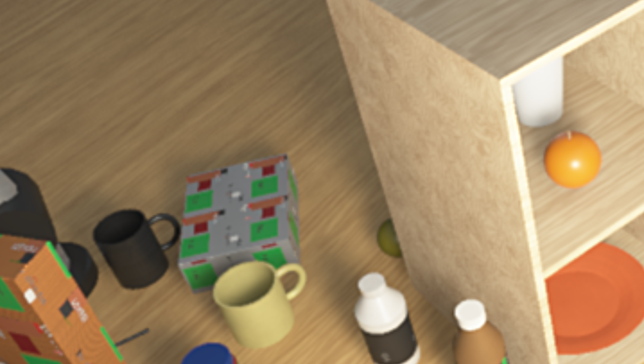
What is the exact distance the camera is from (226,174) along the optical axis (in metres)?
1.508

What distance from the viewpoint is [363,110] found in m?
1.120

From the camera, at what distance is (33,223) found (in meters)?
1.369

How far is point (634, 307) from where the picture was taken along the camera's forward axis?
3.747 ft

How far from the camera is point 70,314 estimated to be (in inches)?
43.52
